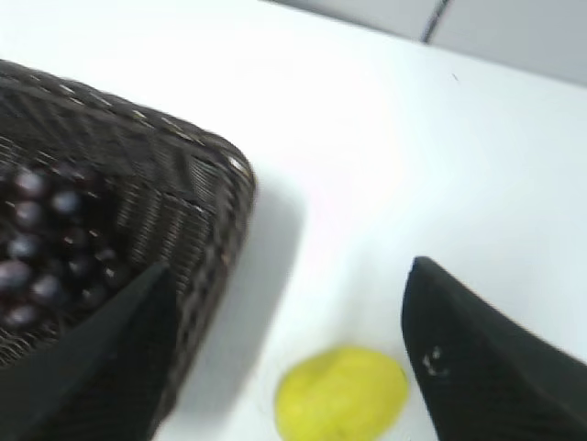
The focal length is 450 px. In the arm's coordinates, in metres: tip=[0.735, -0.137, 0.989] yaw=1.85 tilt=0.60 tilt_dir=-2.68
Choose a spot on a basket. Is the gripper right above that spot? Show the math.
Basket: at (197, 197)
Spot straight below the gripper: (321, 284)
Error right in the picture ≈ -0.085 m
Error up in the picture ≈ 0.062 m
Picture right, in the arm's axes = (cos(yaw), sin(yaw)) = (cos(1.85), sin(1.85)) = (-0.276, 0.961)
Picture up, in the arm's axes = (-sin(yaw), cos(yaw)) = (-0.961, -0.276)
Move = error right · picture right + error up · picture up = -0.085 · (-0.276, 0.961) + 0.062 · (-0.961, -0.276) = (-0.036, -0.099) m
Goal = tip + move = (0.735, -0.137) + (-0.036, -0.099) = (0.699, -0.236) m
Distance to move = √((-0.036)² + (-0.099)²) = 0.105 m
Lined up (within 0.02 m)? 0.105 ≥ 0.02, so no
